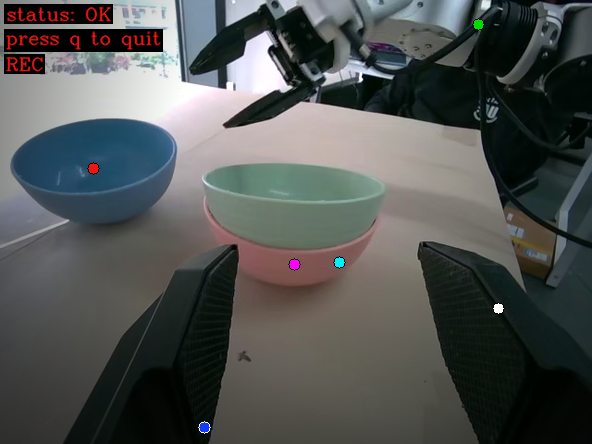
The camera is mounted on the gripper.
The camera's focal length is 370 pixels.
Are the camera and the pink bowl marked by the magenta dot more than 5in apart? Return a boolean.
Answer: True
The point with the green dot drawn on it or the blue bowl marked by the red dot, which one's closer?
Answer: The point with the green dot drawn on it.
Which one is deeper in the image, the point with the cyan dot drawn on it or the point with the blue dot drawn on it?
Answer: The point with the cyan dot drawn on it.
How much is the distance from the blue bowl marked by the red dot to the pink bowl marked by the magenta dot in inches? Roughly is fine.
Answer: 10in.
